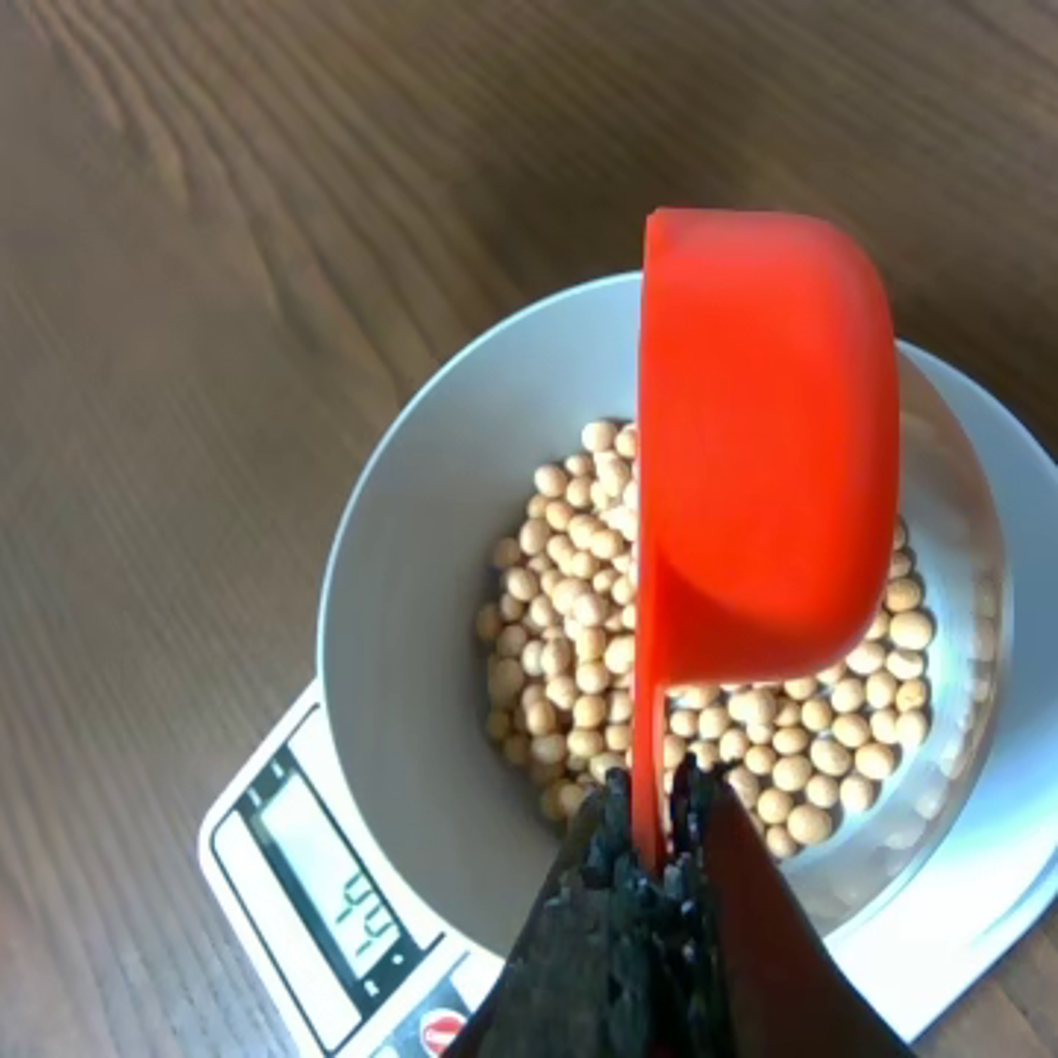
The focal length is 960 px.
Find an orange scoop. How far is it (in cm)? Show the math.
Pixel: (768, 412)
Edges: (639, 540), (889, 543)
Span in the image = √((889 − 639)² + (543 − 540)²) = 250 px
Physical span ≈ 2.8 cm
Distance = focal length × physical span / span in the image = 960 × 2.8 / 250 = 10.8 cm
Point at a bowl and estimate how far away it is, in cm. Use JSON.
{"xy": [539, 380], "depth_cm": 18.8}
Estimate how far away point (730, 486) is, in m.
0.101
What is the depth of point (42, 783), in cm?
30.0
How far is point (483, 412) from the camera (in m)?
0.189
